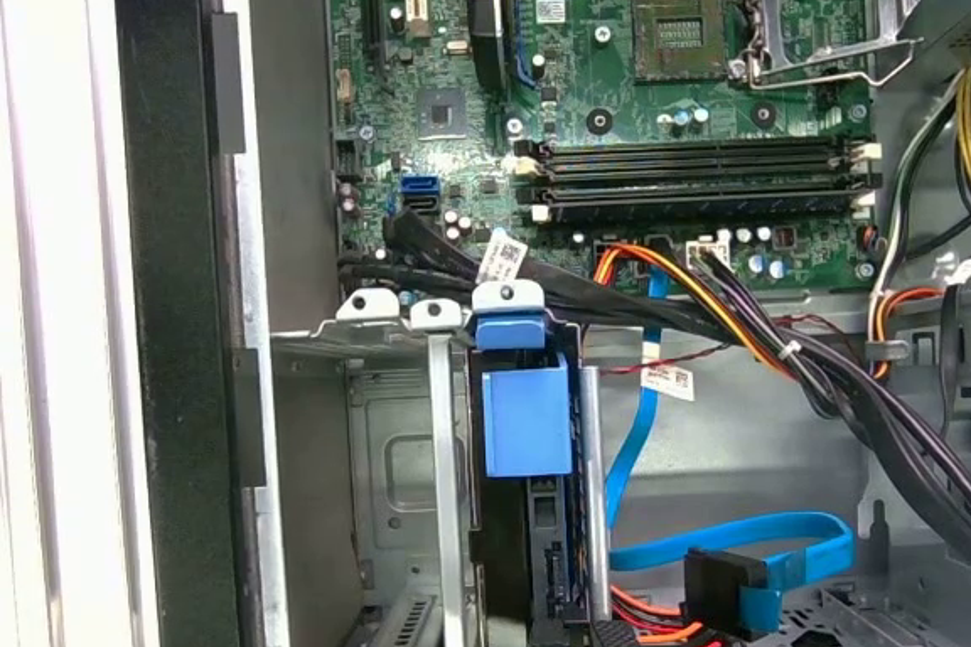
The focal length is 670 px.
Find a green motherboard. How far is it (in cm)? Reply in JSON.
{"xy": [638, 64], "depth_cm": 30.3}
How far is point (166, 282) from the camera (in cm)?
14.6
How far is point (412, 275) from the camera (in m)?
0.255
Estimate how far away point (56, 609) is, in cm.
32.4
